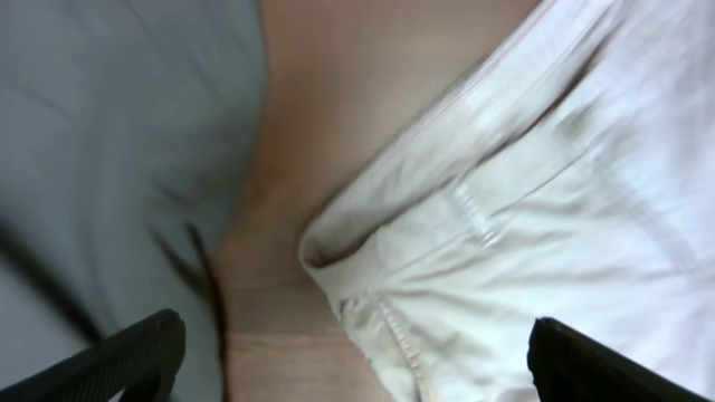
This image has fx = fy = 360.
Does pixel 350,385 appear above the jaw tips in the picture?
no

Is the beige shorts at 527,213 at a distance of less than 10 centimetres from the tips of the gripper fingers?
no

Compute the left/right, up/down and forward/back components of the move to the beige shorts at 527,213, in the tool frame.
right by 13.4 centimetres, down by 6.3 centimetres and forward by 18.4 centimetres

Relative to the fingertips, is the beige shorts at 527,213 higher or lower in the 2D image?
higher

